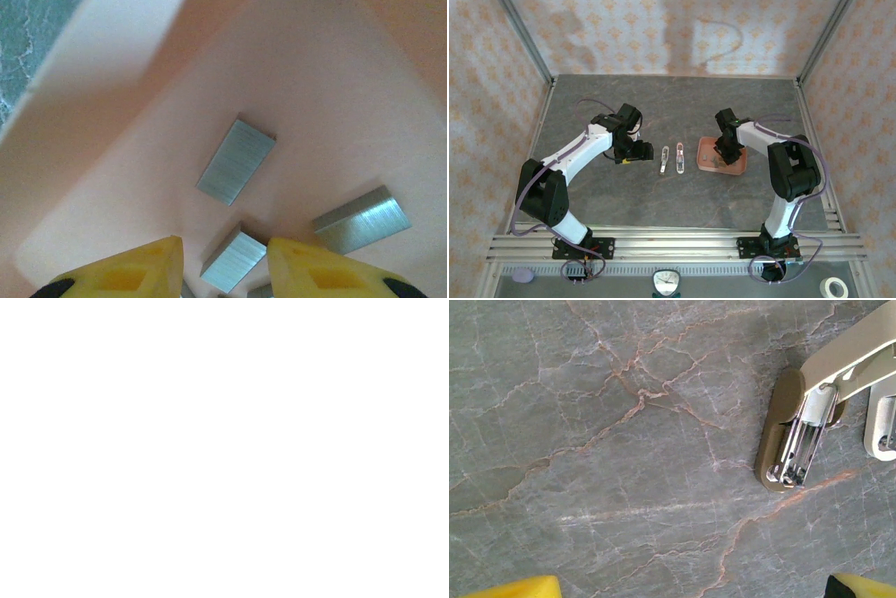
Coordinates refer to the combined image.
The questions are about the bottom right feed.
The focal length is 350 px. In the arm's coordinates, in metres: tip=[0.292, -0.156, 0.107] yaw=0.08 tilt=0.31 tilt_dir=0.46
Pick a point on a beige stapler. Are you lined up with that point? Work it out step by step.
Beige stapler: at (808, 417)
Where the gripper would land: (639, 471)
Gap right in the picture: about 0.081 m
Gap up in the picture: about 0.027 m
Picture right, in the arm's axes = (cos(yaw), sin(yaw)) = (cos(0.08), sin(0.08)) = (0.997, 0.080)
Picture up, in the arm's axes = (-sin(yaw), cos(yaw)) = (-0.080, 0.997)
Move = gap right * picture right + gap up * picture up = 0.081 * (0.997, 0.080) + 0.027 * (-0.080, 0.997) = (0.079, 0.033) m
Target = tip + move = (0.292, -0.156) + (0.079, 0.033) = (0.371, -0.123) m
Distance to move = sqrt(0.079^2 + 0.033^2) = 0.086 m
Lined up (within 0.02 m)? 0.086 >= 0.02, so no
